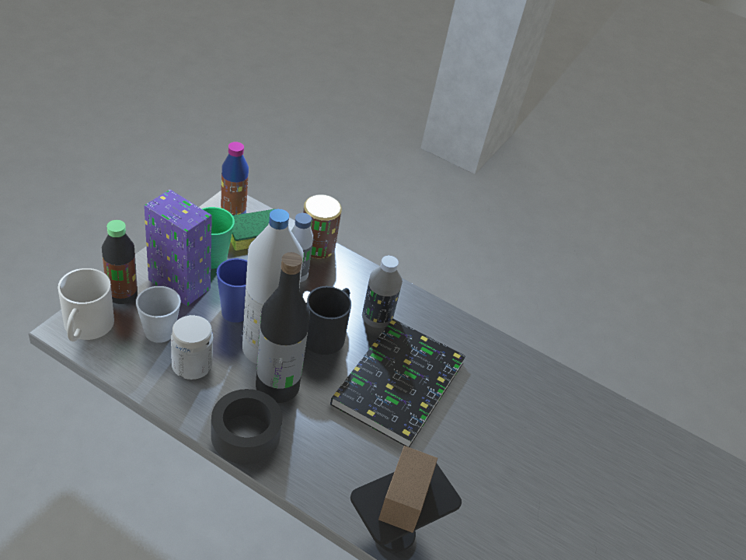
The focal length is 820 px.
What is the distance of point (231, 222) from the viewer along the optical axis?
156.6cm

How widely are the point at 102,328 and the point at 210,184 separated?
5.964 ft

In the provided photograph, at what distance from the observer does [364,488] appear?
1184 mm

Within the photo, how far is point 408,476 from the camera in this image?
3.737ft

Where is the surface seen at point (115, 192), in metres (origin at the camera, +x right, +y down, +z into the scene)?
(-0.959, -0.325, 3.067)

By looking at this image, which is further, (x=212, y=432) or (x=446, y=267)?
(x=446, y=267)

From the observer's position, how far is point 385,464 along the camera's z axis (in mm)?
1340

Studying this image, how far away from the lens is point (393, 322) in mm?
1538

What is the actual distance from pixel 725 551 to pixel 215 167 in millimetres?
2438

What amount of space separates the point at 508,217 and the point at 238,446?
7.357ft

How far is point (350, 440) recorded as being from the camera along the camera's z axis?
1.363 m

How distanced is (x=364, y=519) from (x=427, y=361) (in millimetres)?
399

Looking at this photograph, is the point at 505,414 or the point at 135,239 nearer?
the point at 505,414

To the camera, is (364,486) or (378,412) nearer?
(364,486)

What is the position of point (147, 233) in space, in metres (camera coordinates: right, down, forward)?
(-0.401, -0.082, 1.463)

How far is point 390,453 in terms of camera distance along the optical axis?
1358 mm

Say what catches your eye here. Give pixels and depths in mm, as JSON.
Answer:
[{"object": "bottle", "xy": [235, 180], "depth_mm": 1630}, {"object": "cup", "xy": [158, 306], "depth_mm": 1459}]

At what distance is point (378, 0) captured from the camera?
4.489 m
